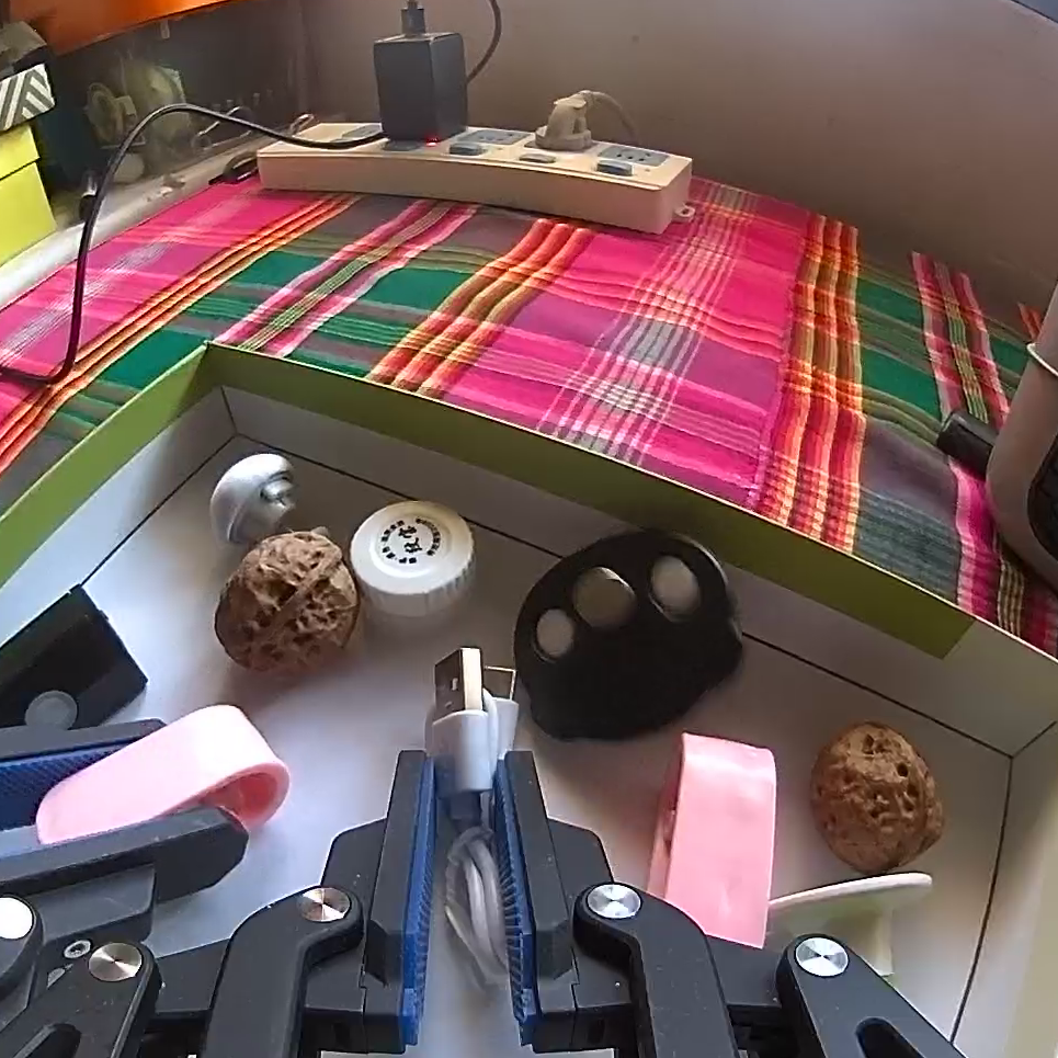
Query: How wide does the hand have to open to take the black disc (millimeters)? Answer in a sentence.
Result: Edge to edge, the black disc spans 46 millimetres.
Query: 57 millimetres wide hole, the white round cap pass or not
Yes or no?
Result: Yes
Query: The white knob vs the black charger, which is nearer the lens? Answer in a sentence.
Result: Between the white knob and the black charger, the one more in the foreground is the white knob.
